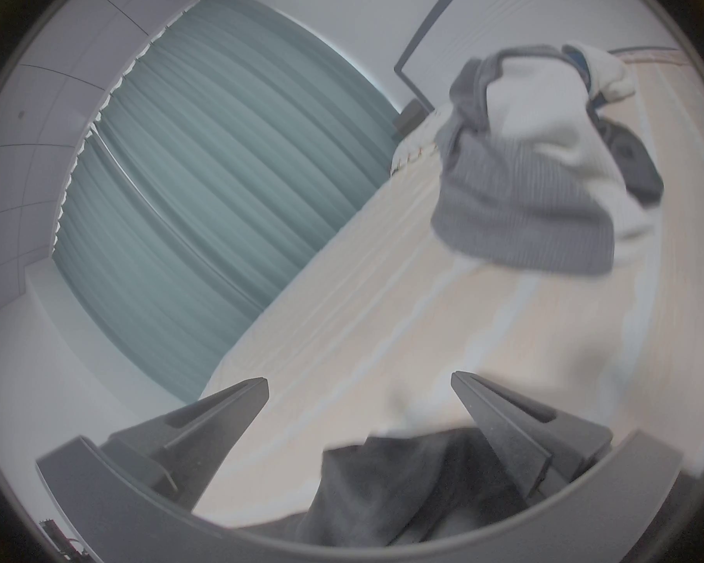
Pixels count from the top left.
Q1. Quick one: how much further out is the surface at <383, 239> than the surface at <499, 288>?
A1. 0.270 m

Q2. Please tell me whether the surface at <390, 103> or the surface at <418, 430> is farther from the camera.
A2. the surface at <390, 103>

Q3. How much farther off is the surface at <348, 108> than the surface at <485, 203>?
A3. 0.968 m

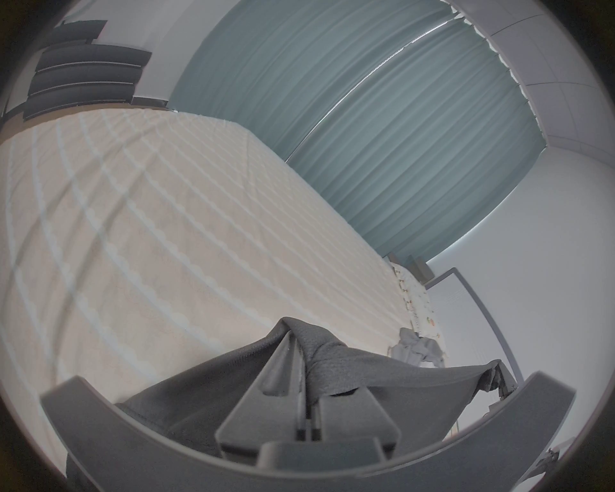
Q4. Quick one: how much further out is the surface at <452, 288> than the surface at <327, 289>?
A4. 0.611 m

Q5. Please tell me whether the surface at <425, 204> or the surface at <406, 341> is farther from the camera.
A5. the surface at <425, 204>

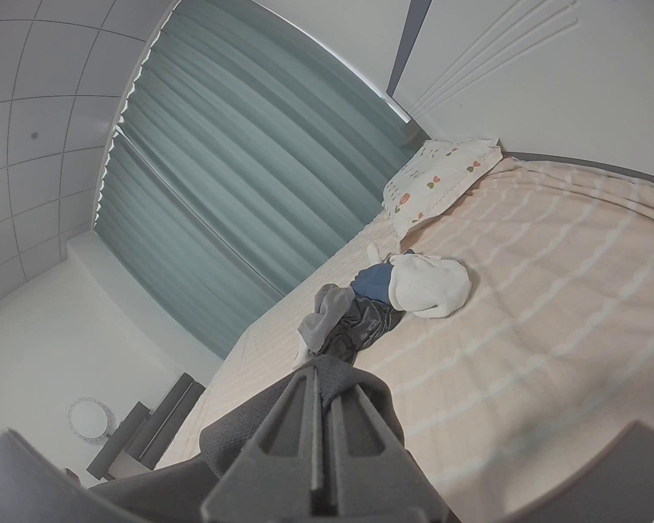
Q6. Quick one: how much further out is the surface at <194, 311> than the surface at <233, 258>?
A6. 0.466 m

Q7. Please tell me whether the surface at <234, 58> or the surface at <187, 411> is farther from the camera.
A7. the surface at <187, 411>

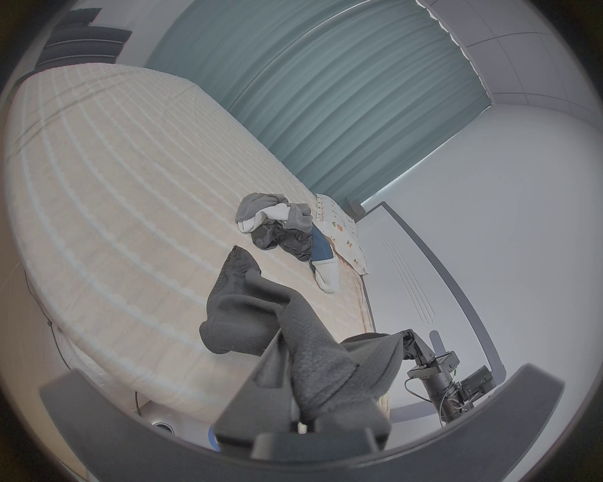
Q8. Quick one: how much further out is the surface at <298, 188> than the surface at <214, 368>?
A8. 0.968 m

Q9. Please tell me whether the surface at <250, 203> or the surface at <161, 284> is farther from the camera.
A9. the surface at <250, 203>

